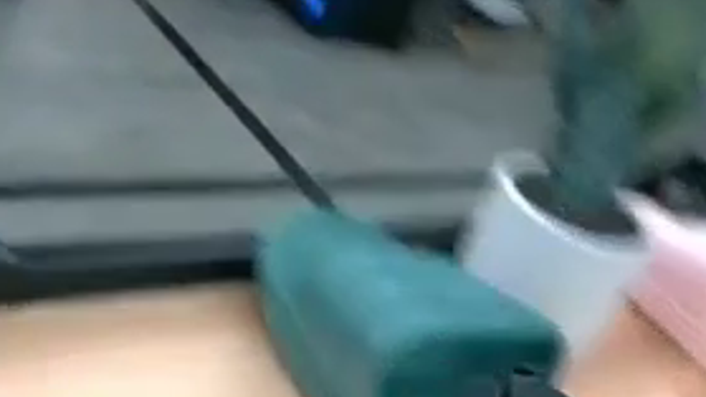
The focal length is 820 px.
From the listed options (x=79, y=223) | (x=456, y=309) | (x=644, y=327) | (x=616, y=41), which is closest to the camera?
(x=456, y=309)

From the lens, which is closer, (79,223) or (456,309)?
(456,309)

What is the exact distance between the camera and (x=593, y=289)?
41.9 centimetres

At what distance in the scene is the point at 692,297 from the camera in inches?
18.99

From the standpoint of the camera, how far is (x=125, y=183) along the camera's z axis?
6.789ft

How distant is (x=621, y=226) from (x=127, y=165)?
1.849 metres

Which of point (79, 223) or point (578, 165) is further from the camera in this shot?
point (79, 223)

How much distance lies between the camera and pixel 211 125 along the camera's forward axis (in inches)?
97.76

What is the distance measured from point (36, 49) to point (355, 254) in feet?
7.970

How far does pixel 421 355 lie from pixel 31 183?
1804 millimetres

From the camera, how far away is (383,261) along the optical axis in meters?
0.363

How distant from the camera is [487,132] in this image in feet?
10.473

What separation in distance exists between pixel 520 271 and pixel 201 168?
1.897m

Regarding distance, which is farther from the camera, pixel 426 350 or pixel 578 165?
pixel 578 165

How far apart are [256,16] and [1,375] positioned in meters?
3.288

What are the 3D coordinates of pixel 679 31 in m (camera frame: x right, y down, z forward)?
(0.146, -0.074, 0.361)

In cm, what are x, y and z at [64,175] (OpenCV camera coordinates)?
(-67.5, -4.9, 200.8)

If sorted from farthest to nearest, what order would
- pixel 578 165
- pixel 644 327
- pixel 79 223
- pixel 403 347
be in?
pixel 79 223 → pixel 644 327 → pixel 578 165 → pixel 403 347

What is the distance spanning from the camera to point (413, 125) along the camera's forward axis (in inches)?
118.12

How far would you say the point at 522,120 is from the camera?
3444 millimetres

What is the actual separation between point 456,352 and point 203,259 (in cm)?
13.8

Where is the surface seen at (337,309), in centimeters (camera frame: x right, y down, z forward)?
(-0.5, 4.6, 33.5)

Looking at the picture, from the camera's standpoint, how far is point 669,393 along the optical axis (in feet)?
1.454
